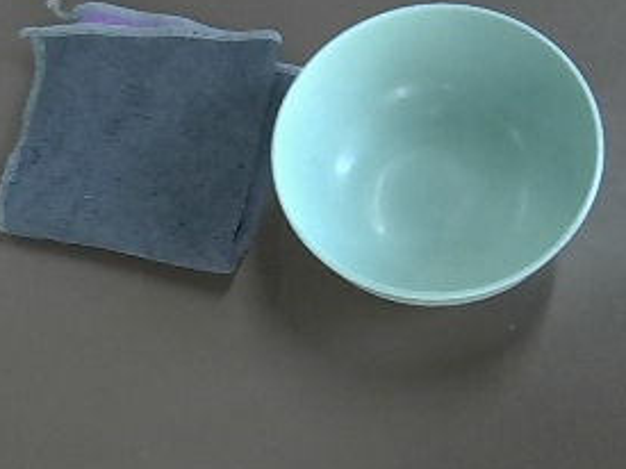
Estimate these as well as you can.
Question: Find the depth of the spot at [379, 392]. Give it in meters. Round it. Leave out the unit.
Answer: 0.45

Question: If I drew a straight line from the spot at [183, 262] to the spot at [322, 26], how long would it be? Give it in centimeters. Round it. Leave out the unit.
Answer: 14

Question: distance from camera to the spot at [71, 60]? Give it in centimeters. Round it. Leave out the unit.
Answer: 53

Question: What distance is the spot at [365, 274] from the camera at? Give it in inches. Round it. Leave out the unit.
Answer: 17

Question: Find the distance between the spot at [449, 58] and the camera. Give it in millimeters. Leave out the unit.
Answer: 467

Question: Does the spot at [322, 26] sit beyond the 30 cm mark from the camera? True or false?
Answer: True

